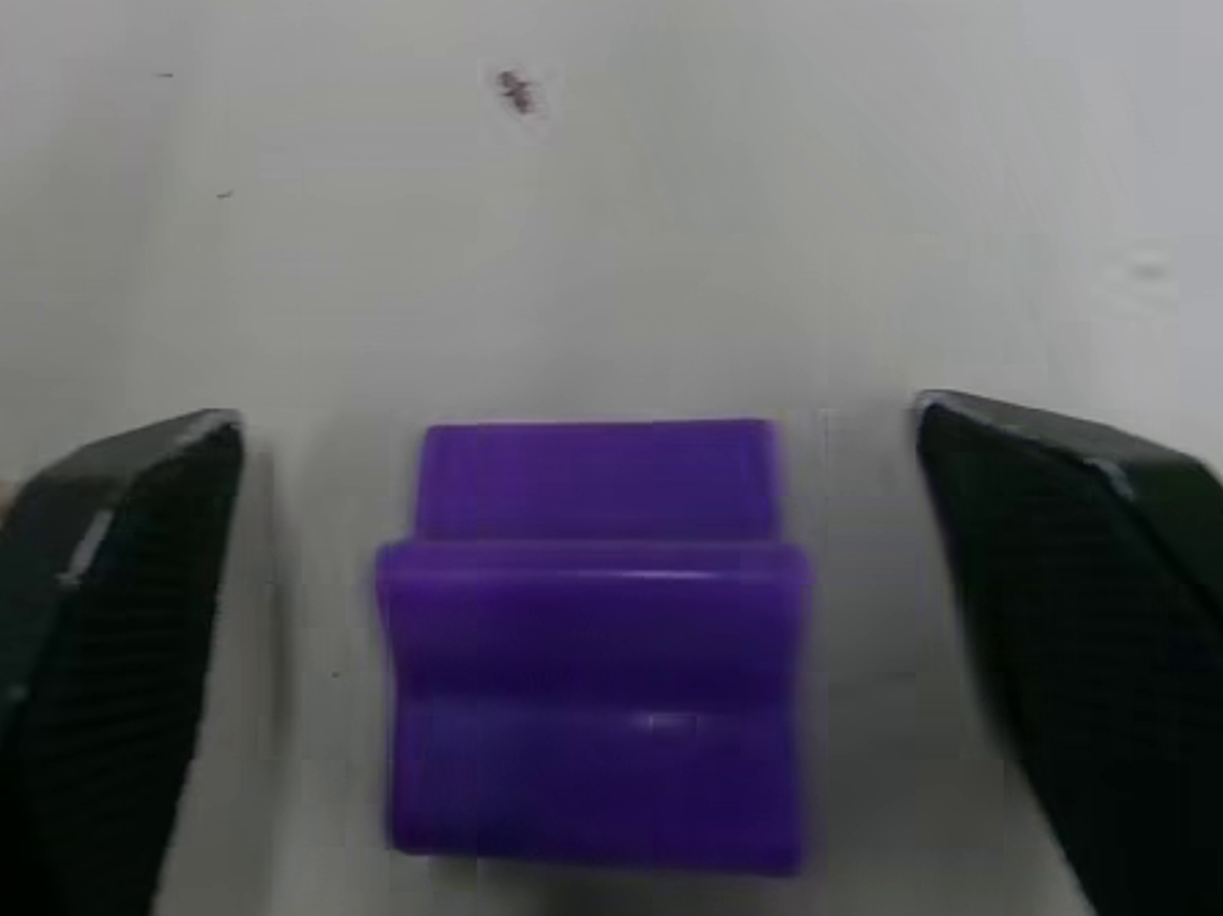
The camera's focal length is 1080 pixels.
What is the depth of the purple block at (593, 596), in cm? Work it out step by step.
Actual size ≈ 3.4 cm
Edge pixels: (593, 426), (593, 862)
Size in pixels = 862 − 426 = 436 px
Distance from the camera = focal length × actual size / size in pixels = 1080 × 3.4 / 436 = 8.4 cm
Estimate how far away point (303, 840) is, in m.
0.092
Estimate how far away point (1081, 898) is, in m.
0.072
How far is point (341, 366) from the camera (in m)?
0.115
